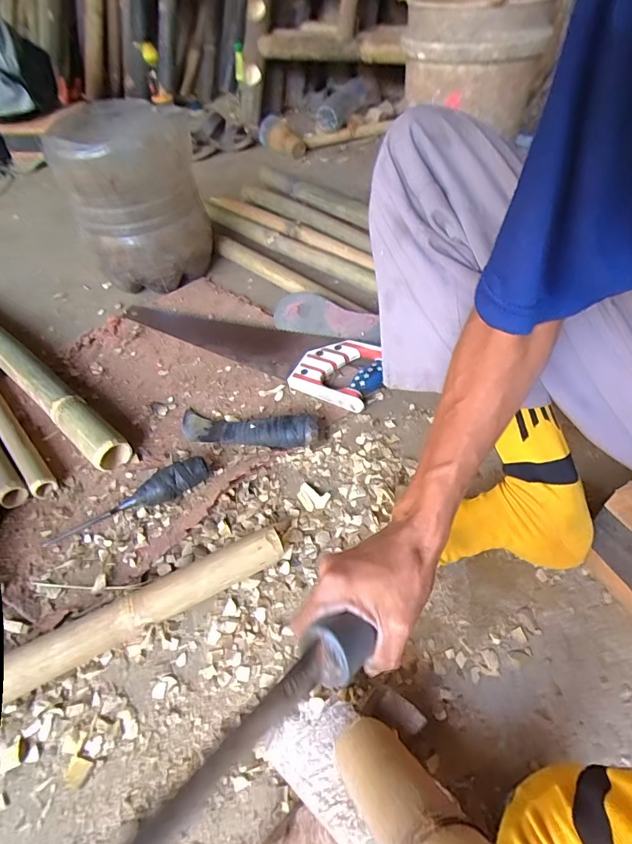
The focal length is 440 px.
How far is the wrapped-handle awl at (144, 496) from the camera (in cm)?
53.7
